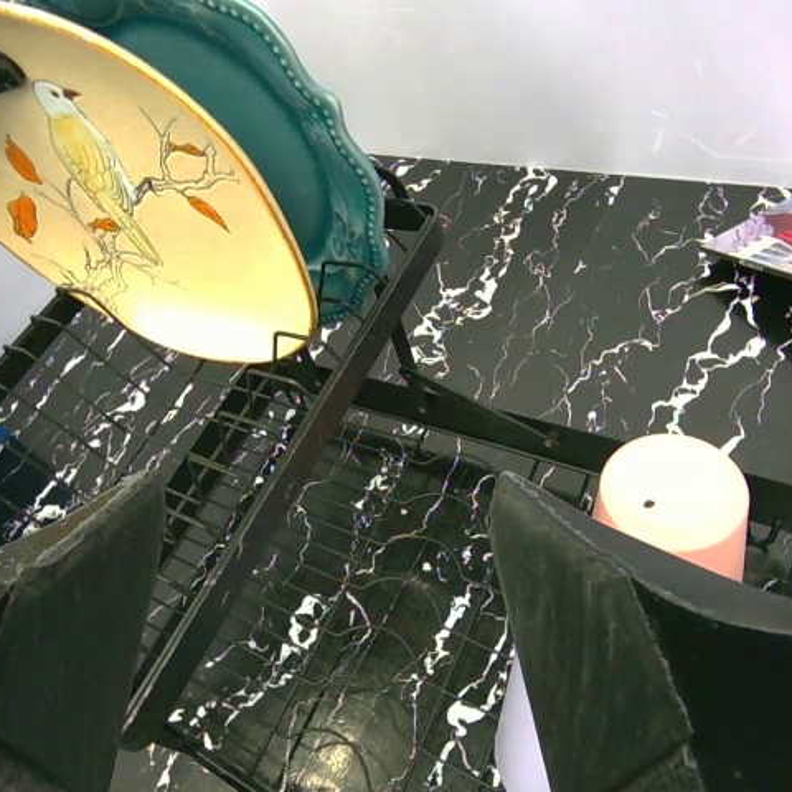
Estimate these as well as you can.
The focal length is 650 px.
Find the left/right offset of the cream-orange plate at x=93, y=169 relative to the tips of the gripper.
left: 9.9cm
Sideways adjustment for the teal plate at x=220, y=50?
left: 4.0cm
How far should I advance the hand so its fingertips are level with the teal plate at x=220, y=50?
about 18.5cm
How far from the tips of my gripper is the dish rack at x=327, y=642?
about 34.3cm
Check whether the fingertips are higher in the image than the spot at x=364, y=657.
yes
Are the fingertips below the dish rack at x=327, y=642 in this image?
no
